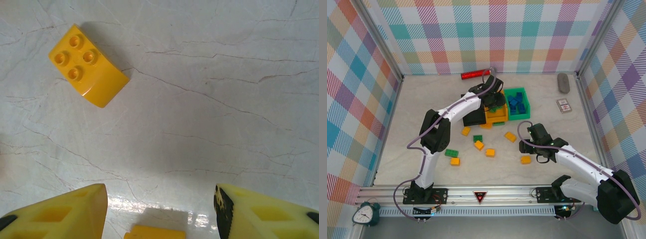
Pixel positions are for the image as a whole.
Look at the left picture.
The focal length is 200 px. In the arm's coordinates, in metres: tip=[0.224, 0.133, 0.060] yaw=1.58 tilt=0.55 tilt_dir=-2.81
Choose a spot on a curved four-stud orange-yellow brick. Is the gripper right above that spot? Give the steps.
Curved four-stud orange-yellow brick: pixel (87, 65)
Where the gripper would land: (173, 172)
Offset right in the image: about -0.055 m
Offset up in the image: about 0.077 m
Image right, in the arm's axes = (cos(yaw), sin(yaw)) = (cos(1.58), sin(1.58)) = (-0.009, 1.000)
Image up, in the arm's axes = (-sin(yaw), cos(yaw)) = (-1.000, -0.009)
Move = offset right * image right + offset up * image up = -0.055 * (-0.009, 1.000) + 0.077 * (-1.000, -0.009) = (-0.077, -0.056) m
New position = tip + move = (0.224, 0.133) + (-0.077, -0.056) = (0.147, 0.077) m
Distance to move = sqrt((-0.077)^2 + (-0.056)^2) = 0.095 m
Lined up (within 0.02 m)? 0.095 >= 0.02, so no
